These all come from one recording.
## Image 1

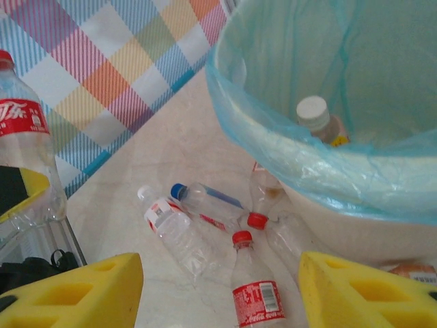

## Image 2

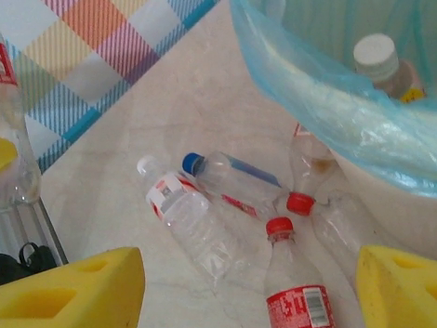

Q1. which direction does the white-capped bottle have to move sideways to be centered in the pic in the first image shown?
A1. left

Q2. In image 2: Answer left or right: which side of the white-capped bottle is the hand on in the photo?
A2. left

